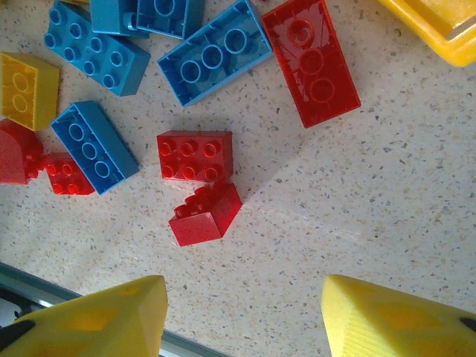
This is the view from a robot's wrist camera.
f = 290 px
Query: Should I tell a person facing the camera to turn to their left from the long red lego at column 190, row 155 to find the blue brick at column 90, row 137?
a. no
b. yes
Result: a
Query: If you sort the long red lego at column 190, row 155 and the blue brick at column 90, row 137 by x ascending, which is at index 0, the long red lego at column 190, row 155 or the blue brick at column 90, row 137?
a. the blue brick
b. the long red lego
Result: a
